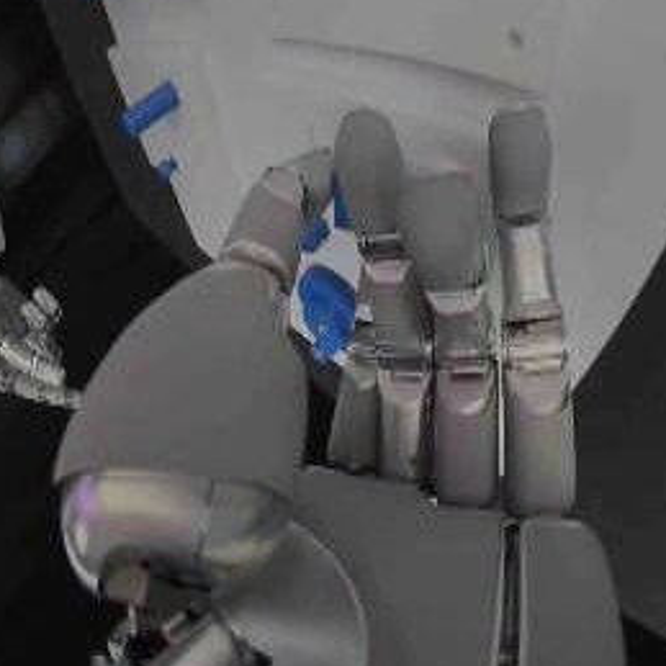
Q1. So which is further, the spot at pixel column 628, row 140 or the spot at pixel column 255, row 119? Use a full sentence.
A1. For the spot at pixel column 628, row 140 versus the spot at pixel column 255, row 119, the deeper object is the spot at pixel column 255, row 119.

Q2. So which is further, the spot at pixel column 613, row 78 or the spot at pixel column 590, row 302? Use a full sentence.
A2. For the spot at pixel column 613, row 78 versus the spot at pixel column 590, row 302, the deeper object is the spot at pixel column 590, row 302.

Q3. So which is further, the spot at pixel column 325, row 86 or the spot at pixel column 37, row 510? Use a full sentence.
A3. For the spot at pixel column 325, row 86 versus the spot at pixel column 37, row 510, the deeper object is the spot at pixel column 37, row 510.

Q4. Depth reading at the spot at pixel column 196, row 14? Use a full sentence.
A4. The distance between the lens and the spot at pixel column 196, row 14 is 13.3 centimetres.

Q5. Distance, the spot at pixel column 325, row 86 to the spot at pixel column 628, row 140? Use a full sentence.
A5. Between the spot at pixel column 325, row 86 and the spot at pixel column 628, row 140, the distance is 10.4 centimetres.

